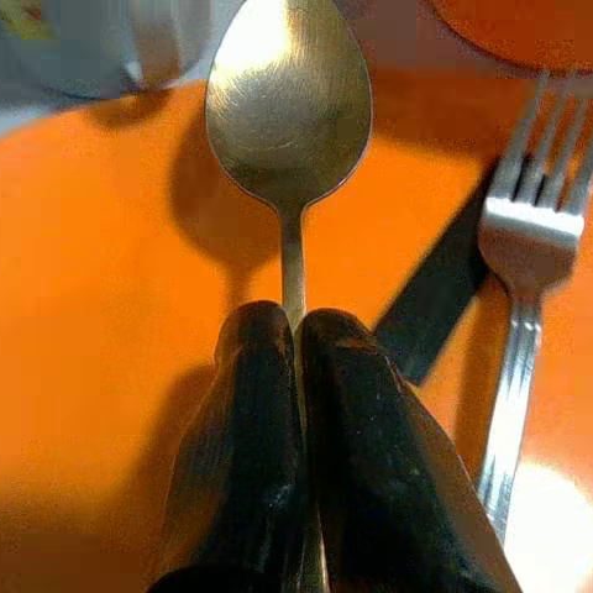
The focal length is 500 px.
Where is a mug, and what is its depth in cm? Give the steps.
Pixel: (87, 48)
Edge pixels: (14, 48), (204, 48)
Apparent size = 204 - 14 = 190 px
Real size ~ 6.2 cm
Depth = focal length * real size / apparent size = 500 * 6.2 / 190 = 16.3 cm
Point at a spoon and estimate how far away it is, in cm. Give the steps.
Pixel: (289, 114)
Edge pixels: (222, 165), (355, 165)
Apparent size = 355 - 222 = 133 px
Real size ~ 3.3 cm
Depth = focal length * real size / apparent size = 500 * 3.3 / 133 = 12.4 cm
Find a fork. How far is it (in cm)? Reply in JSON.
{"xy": [531, 227], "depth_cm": 12.4}
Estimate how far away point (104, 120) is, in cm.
14.9
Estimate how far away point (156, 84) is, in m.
0.157
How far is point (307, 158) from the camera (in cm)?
12.3
